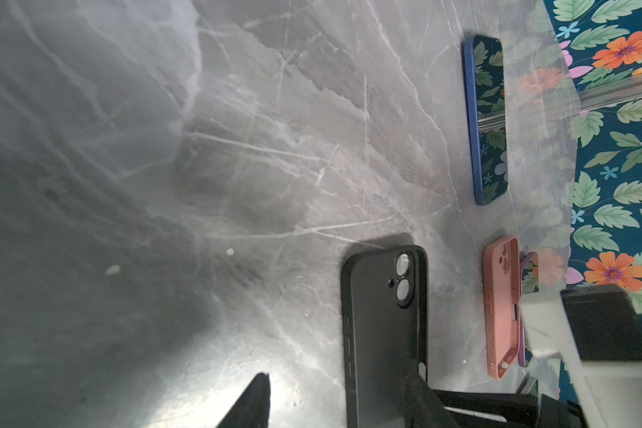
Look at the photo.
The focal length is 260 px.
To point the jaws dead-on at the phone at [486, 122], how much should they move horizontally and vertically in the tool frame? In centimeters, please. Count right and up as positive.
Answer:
14.9, 6.7
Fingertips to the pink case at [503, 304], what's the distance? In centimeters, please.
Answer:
31.0
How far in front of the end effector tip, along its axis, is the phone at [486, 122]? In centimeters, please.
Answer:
21.7
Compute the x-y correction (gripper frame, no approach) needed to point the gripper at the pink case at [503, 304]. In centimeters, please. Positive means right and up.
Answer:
20.8, -12.7
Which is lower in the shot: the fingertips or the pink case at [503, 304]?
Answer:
the fingertips
